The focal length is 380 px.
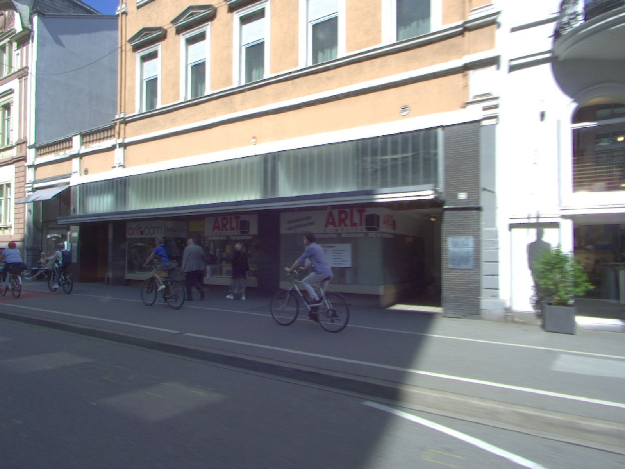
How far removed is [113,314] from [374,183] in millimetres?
7052

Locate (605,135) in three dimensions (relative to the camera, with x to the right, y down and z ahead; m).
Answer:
(8.84, -2.86, 11.99)

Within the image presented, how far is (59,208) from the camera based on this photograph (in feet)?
65.5

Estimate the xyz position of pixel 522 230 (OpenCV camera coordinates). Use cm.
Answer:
(453, -9, 847)

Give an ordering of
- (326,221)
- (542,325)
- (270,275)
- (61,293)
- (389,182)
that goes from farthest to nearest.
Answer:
1. (61,293)
2. (270,275)
3. (326,221)
4. (389,182)
5. (542,325)

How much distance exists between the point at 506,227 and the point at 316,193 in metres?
4.76

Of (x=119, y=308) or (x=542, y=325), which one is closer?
(x=542, y=325)

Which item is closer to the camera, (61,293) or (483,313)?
(483,313)

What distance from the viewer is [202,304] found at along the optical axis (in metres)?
10.4

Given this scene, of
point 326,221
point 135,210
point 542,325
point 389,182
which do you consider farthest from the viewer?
point 135,210

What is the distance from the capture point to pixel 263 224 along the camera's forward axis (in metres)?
11.6

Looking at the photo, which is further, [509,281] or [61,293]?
[61,293]

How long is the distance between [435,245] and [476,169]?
6581 millimetres

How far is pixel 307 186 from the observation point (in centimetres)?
1131

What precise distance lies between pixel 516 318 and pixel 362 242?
12.6ft

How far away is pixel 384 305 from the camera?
33.6 ft

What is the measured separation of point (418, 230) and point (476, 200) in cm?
426

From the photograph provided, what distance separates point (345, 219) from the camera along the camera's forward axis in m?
10.4

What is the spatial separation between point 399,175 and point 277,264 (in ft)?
13.8

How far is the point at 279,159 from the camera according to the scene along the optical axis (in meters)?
11.5

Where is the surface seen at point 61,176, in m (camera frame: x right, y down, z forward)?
(-11.90, -2.66, 17.82)

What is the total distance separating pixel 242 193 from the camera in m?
13.0

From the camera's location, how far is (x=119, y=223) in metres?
15.2
